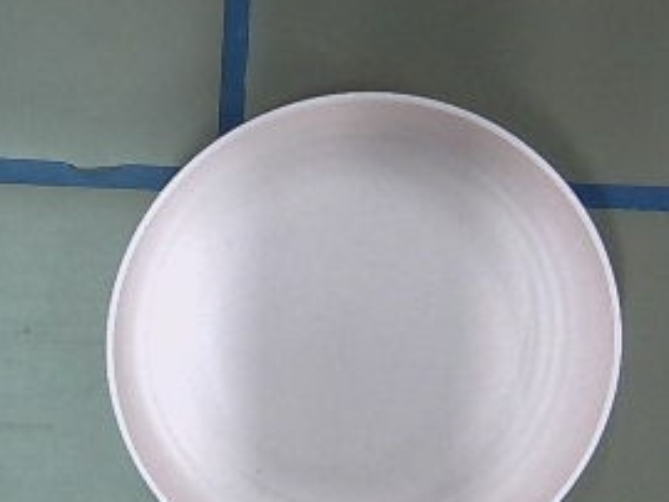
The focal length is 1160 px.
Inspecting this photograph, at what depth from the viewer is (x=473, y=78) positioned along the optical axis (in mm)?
458

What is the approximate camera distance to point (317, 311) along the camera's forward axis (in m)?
0.464

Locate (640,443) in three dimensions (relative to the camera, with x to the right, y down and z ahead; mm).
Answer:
(126, 80, 492)

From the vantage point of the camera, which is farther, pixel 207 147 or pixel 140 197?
pixel 140 197

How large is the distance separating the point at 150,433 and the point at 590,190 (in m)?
0.198

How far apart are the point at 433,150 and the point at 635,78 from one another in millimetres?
85

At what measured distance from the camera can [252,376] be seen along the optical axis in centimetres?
46.5

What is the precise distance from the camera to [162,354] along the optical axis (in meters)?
0.454

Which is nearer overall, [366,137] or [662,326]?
[366,137]

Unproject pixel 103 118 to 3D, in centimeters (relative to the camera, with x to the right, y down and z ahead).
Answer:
(-8.9, -5.1, 44.6)

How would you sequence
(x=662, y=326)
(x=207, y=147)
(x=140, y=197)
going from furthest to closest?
(x=662, y=326), (x=140, y=197), (x=207, y=147)

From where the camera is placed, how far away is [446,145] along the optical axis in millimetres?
445

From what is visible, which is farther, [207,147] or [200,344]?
[200,344]

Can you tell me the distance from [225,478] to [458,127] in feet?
0.548

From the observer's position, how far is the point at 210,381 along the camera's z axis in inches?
18.18

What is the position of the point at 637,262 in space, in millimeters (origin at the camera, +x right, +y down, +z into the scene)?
(121, 5, 477)

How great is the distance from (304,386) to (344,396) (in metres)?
0.017

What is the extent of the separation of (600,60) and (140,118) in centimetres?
17.9

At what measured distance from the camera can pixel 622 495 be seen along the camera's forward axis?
49.5 centimetres

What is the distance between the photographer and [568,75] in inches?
18.16

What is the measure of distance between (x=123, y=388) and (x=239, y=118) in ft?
0.374

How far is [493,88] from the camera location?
45.9 centimetres

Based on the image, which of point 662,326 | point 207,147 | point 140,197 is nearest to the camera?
point 207,147
